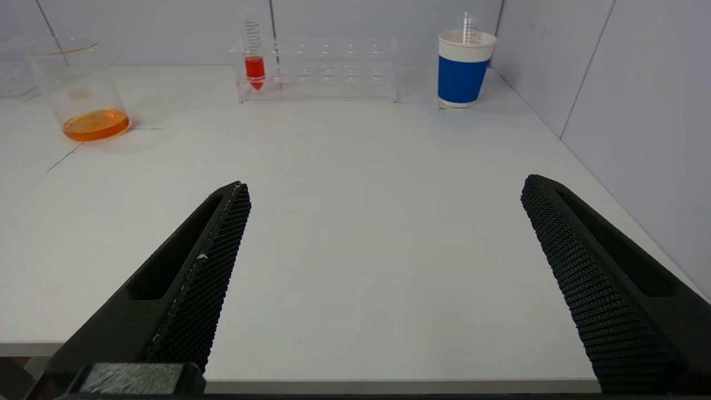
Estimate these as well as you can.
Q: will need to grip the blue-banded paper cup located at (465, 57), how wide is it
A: Roughly 6.4 cm.
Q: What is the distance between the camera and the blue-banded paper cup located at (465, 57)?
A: Roughly 47.5 cm.
